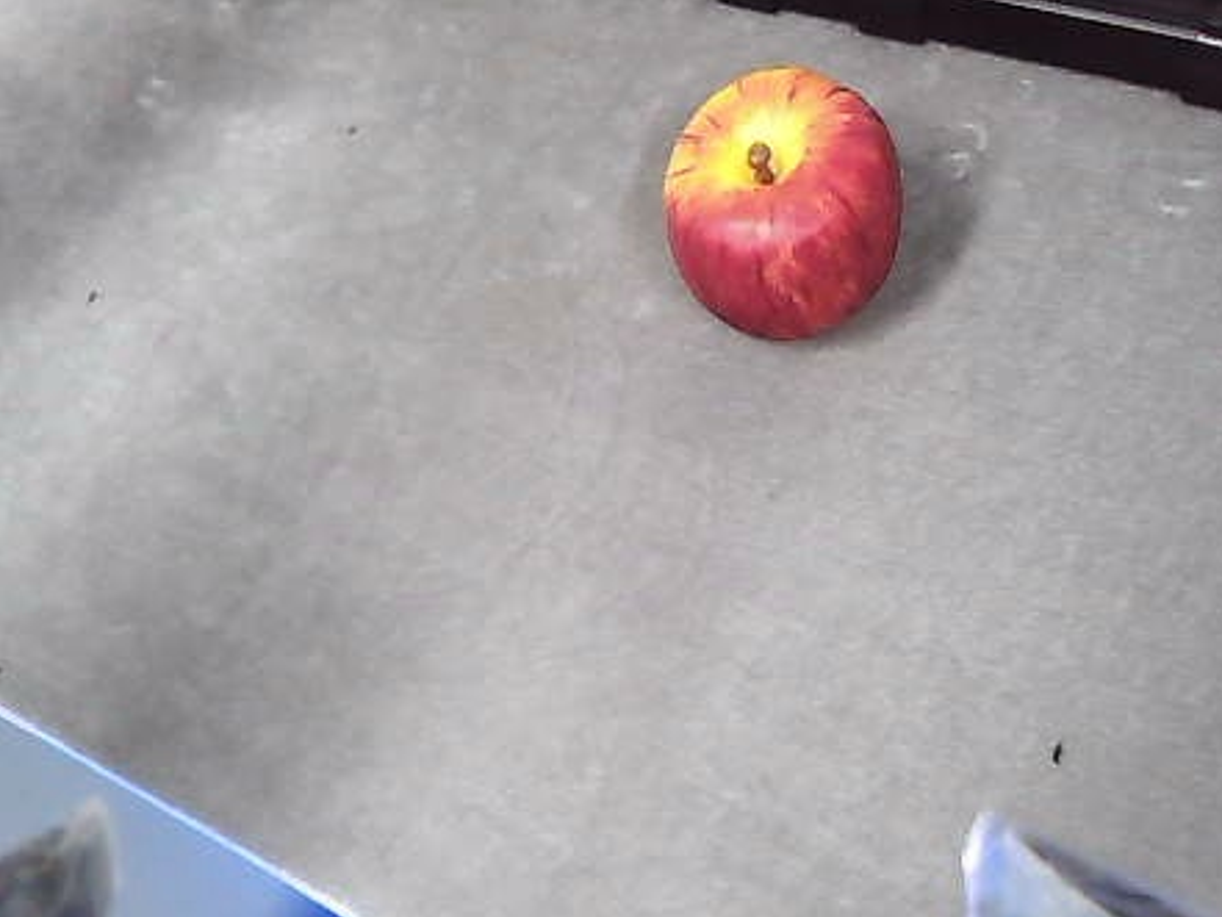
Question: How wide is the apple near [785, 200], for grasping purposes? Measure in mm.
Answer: 68 mm

